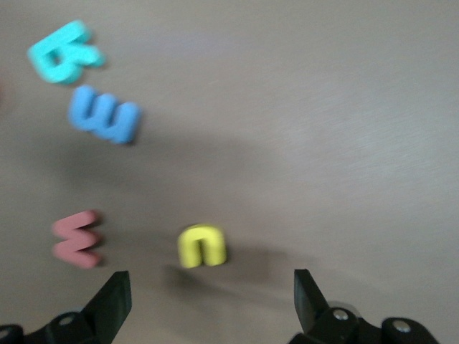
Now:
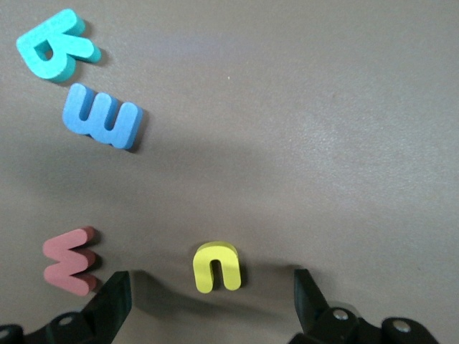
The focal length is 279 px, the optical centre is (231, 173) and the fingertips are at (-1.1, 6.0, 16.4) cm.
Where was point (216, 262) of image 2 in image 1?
[202, 241]
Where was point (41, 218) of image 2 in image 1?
[52, 202]
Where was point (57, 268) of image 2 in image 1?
[64, 245]
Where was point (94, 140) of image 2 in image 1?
[96, 135]
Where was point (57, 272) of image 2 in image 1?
[64, 249]
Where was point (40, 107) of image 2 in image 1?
[48, 106]
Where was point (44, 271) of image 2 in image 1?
[53, 247]
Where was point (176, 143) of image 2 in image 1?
[169, 138]
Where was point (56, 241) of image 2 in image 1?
[64, 222]
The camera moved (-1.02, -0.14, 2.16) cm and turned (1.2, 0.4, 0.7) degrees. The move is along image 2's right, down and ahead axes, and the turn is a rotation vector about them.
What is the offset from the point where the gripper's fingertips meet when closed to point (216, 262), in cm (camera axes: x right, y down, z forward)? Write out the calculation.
In image 1: (202, 241)
Lens distortion: small
Without the rotation = (202, 241) rotated by (-1.2, -0.4, -0.7) degrees = (201, 248)
Parallax in x = 201 − 216 = -15 px
Pixels from centre = 201 − 231 = -30 px
Depth = (focal length × move right − pixels from centre × move ahead) ÷ parallax = (279 × (-1.02) − (-30) × 2.16) ÷ (-15) = (-284.58 − (-64.8)) ÷ (-15) = -219.78 ÷ (-15) = 14.7 cm
Right of the camera = (x − centre x) × depth ÷ focal length = (216 − 231) × 14.7 ÷ 279 = -0.8 cm
Down from the camera = (y − centre y) × depth ÷ focal length = (262 − 173) × 14.7 ÷ 279 = 4.7 cm
Offset = (right, down, depth) − fingertips = (-0.8, 4.7, 14.7) − (-1.1, 6.0, 16.4) = (0.3, -1.3, -1.7) cm
Between the fingers? maybe
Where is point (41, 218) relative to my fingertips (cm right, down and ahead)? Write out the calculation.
In image 1: (52, 202)
Lens distortion: small
Without the rotation = (52, 202) rotated by (-1.2, -0.4, -0.7) degrees = (49, 210)
Parallax in x = 49 − 41 = 8 px, too small to triangulate
Depth ≈ 15.1 cm
Right of the camera = (x − centre x) × depth ÷ focal length = (41 − 231) × 15.1 ÷ 279 = -10.3 cm
Down from the camera = (y − centre y) × depth ÷ focal length = (218 − 173) × 15.1 ÷ 279 = 2.4 cm
Offset = (right, down, depth) − fingertips = (-10.3, 2.4, 15.1) − (-1.1, 6.0, 16.4) = (-9.2, -3.6, -1.3) cm
Between the fingers? no
